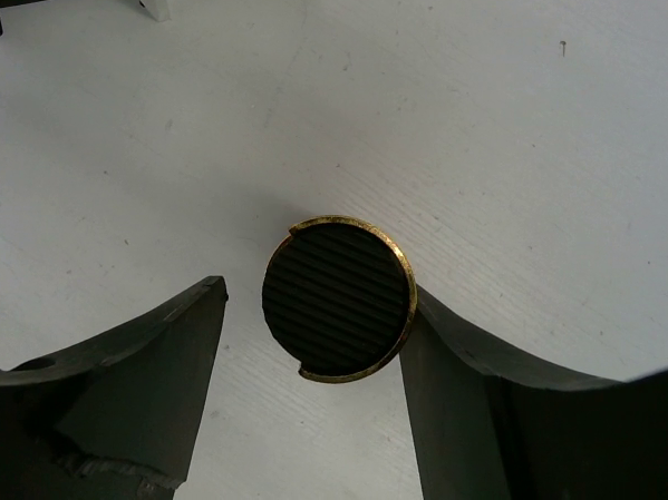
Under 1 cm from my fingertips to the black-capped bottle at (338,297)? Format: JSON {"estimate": false}
